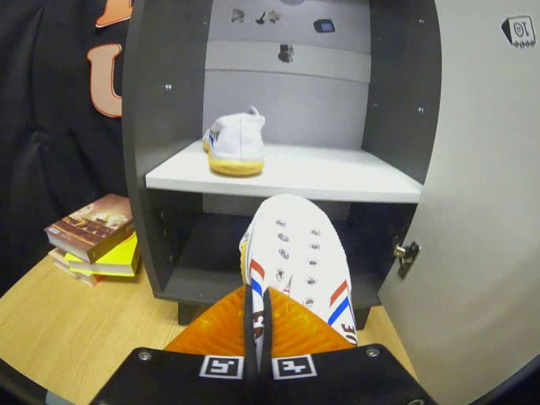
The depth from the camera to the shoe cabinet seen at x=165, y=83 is 11 in.
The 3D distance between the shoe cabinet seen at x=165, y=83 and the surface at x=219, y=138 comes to 5 in.
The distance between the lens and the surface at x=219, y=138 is 11 in.
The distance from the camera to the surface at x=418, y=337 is 9 in.
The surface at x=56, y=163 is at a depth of 27 in.
